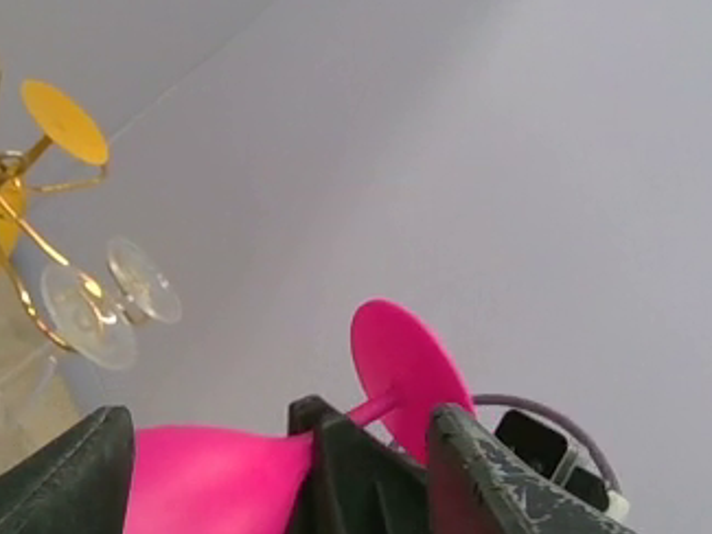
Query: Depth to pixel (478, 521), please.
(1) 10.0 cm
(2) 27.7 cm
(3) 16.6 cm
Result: (1) 10.0 cm
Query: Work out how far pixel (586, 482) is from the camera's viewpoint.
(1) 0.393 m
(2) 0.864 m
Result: (1) 0.393 m
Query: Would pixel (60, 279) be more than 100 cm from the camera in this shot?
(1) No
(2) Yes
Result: (1) No
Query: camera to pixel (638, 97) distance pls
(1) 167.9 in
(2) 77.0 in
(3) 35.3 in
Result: (3) 35.3 in
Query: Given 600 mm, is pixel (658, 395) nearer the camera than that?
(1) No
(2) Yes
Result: (1) No
